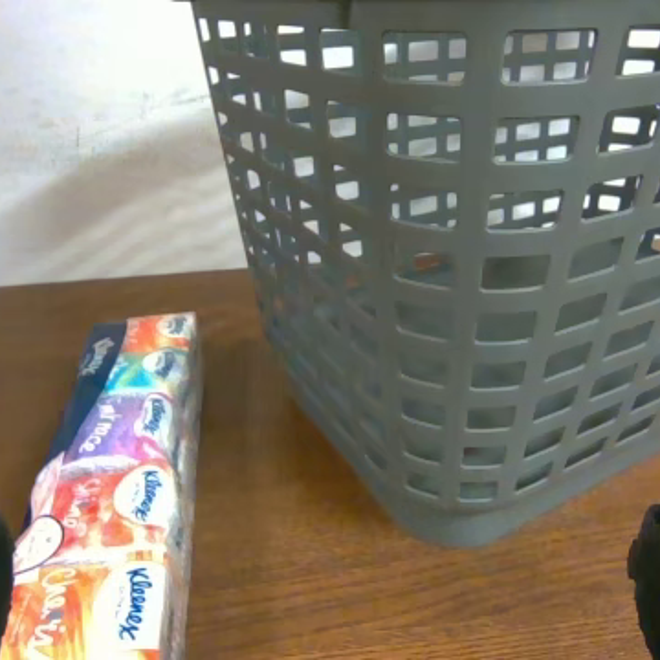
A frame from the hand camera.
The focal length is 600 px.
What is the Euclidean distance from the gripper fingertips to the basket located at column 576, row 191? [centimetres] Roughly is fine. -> ~15 centimeters
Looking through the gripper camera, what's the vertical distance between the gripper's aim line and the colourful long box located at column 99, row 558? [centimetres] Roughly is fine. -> down: 11 centimeters
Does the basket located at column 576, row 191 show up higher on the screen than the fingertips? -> yes
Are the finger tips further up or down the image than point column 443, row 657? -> up
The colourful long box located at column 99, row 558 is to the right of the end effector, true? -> no
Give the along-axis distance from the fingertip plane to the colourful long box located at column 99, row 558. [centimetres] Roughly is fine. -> ~10 centimeters
